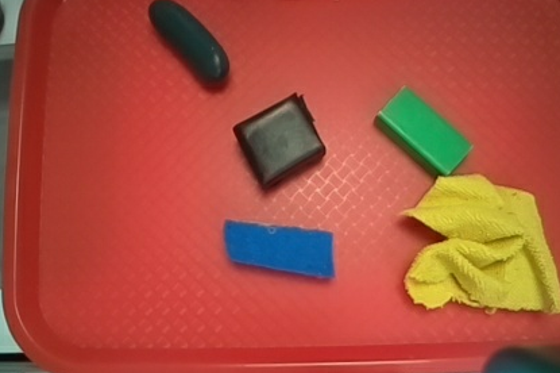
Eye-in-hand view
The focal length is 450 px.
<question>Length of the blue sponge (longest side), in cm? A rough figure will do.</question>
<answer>7 centimeters</answer>
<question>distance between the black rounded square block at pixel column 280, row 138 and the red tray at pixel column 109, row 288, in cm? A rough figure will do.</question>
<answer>15 centimeters</answer>
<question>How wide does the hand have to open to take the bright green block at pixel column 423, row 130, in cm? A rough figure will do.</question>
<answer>3 centimeters</answer>
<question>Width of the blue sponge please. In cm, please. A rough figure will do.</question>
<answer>3 centimeters</answer>
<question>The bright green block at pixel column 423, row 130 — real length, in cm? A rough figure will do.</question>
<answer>6 centimeters</answer>
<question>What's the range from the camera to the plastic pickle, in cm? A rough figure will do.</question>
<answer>28 centimeters</answer>
